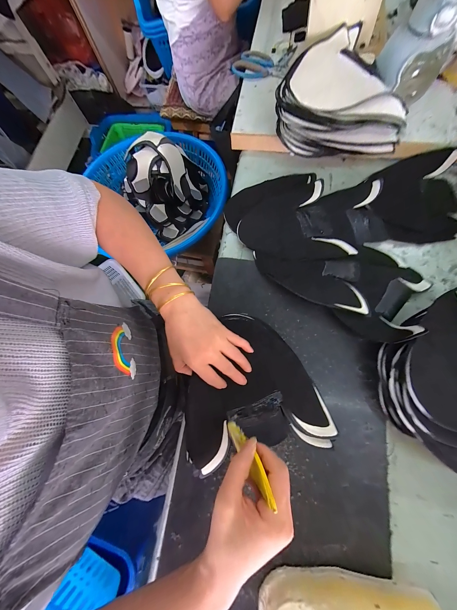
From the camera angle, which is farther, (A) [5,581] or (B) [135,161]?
(B) [135,161]

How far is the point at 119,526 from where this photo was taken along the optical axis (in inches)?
25.19

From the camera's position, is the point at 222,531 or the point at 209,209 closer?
the point at 222,531

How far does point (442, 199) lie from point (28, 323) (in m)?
0.73

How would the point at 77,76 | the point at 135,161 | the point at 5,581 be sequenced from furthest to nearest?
the point at 77,76 → the point at 135,161 → the point at 5,581

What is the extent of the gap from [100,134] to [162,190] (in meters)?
1.41

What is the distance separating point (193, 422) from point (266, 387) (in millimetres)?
124

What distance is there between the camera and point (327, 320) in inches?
13.60

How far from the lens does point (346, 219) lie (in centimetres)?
42.0

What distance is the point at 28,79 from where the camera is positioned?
51.09 inches

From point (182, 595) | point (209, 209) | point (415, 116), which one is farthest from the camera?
point (209, 209)

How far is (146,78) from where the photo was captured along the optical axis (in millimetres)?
1482

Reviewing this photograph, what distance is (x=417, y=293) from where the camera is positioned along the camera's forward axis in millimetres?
381

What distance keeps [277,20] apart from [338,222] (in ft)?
2.18

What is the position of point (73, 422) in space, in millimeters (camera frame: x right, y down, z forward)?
(-122, 93, 160)

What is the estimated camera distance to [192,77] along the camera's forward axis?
743 millimetres

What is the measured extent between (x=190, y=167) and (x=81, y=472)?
89.6 centimetres

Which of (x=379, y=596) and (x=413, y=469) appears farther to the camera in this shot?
(x=413, y=469)

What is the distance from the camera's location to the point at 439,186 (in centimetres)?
44.8

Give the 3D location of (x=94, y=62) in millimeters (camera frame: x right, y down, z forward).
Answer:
(-966, -1748, 1451)

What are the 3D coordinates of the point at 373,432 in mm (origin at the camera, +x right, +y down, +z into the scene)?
(215, 190, 300)

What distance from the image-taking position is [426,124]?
1.432 ft

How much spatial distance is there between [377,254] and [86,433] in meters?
0.51
